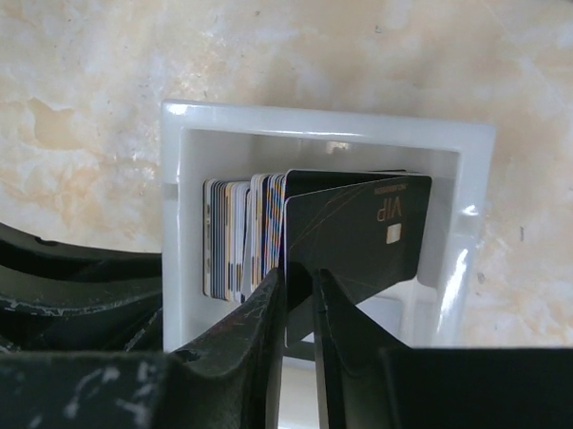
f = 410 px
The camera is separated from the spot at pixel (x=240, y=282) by 6.8 in.
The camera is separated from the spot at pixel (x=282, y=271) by 5.6 in.
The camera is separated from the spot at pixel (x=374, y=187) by 6.5 in.
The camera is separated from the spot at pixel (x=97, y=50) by 9.5 in.
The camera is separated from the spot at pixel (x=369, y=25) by 8.0 in.
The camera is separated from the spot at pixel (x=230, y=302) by 7.3 in.
